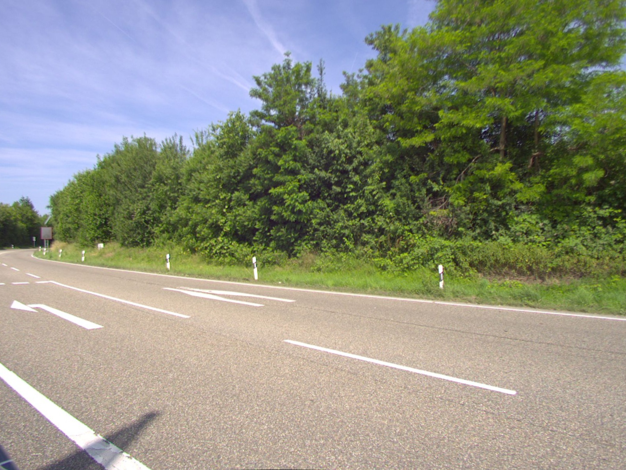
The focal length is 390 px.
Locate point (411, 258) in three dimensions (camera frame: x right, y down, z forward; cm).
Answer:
(362, 85, 1486)

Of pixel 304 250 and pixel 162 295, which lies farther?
pixel 304 250

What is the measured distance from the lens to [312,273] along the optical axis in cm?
1740

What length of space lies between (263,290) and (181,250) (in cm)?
1548

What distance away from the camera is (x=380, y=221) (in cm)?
1645

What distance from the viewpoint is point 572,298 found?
10373 mm

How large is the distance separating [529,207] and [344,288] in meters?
7.45

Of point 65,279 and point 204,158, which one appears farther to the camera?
point 204,158

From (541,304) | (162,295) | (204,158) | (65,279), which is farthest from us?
(204,158)

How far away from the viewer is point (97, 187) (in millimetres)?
36178

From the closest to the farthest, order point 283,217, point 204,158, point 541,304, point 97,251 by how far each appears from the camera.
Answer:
point 541,304 → point 283,217 → point 204,158 → point 97,251

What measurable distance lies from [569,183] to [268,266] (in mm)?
12794

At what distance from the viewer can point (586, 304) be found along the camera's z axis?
9963mm

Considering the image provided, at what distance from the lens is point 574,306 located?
9.94 metres

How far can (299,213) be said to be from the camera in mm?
18792

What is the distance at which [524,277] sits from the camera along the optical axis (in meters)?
13.2

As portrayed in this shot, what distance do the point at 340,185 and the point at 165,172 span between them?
14651mm

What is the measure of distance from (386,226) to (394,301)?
4.93 metres

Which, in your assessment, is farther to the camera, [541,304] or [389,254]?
[389,254]

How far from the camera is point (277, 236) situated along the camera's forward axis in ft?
64.2

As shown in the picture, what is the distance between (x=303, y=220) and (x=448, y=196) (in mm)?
6417

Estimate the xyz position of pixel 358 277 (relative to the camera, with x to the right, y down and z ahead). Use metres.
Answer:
(1.74, 1.59, 15.34)

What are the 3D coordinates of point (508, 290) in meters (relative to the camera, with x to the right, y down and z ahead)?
(5.39, 1.50, 11.33)
